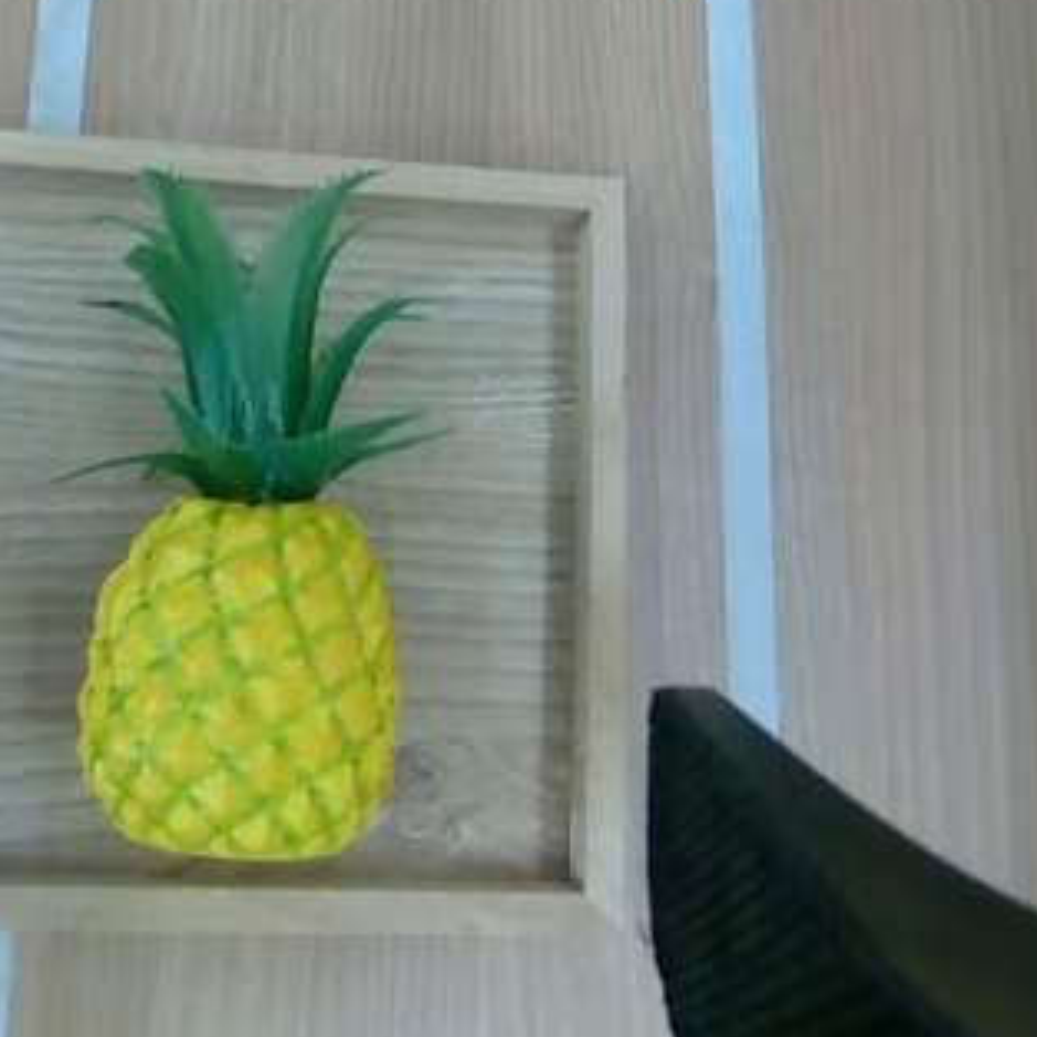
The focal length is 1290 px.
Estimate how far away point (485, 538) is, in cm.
28.9
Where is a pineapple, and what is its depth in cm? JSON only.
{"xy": [236, 697], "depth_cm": 21.9}
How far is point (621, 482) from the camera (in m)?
0.279
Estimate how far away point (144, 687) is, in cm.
22.1
